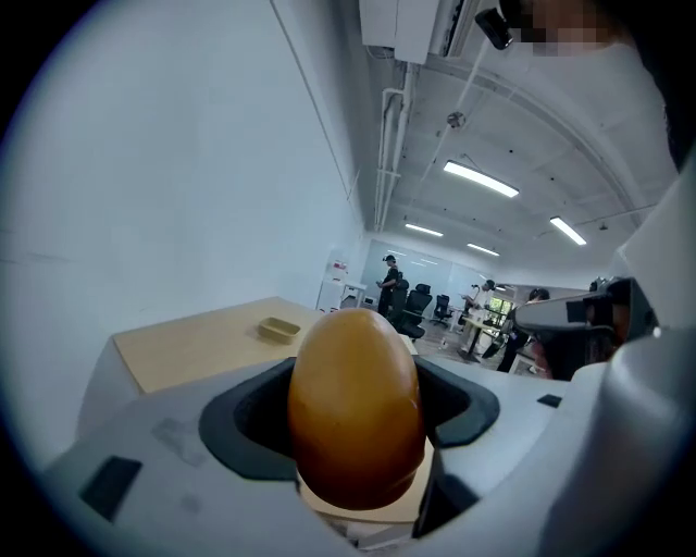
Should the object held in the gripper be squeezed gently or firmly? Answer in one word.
Gently
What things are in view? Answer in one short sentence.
There is an egg-shaped object, a gripper, a table, a small tray, chairs, people and ceiling lights.
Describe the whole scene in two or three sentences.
A pale gripper with dark pads is holding a smooth, brownish-orange, egg-shaped object close to the camera. Behind it are a light wooden tabletop with a small tan tray and a plain white wall. Farther back is a bright, office-like room with black chairs, several people and long ceiling lights.
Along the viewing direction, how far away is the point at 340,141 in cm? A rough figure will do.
137 centimetres
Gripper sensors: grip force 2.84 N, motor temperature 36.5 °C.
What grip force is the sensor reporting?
It reads 2.84 N.
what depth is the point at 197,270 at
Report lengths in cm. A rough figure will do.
50 centimetres
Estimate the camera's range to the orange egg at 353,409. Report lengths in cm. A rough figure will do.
7 centimetres
